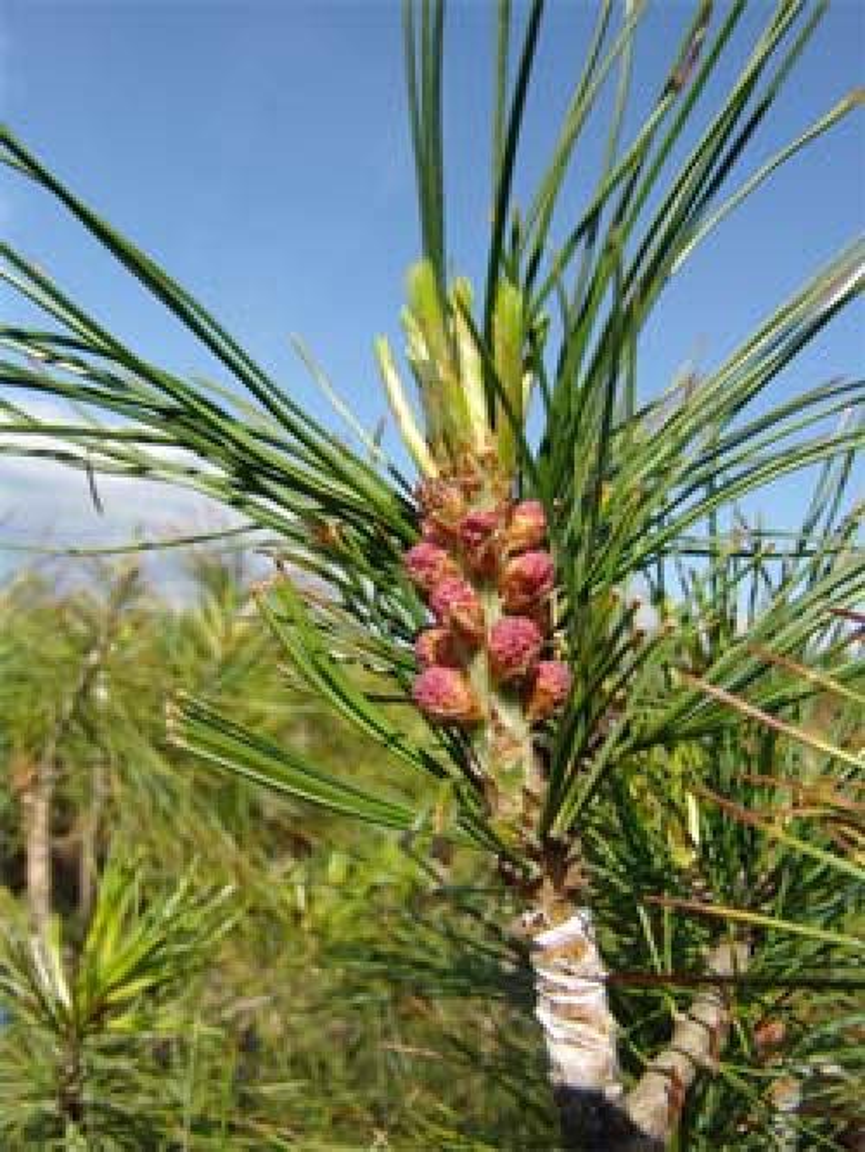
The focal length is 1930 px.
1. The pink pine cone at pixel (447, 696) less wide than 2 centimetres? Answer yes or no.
yes
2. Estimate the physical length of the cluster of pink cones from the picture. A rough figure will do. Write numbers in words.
four centimetres
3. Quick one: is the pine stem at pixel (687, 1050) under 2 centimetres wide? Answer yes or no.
yes
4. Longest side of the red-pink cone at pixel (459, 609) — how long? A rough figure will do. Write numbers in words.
one centimetre
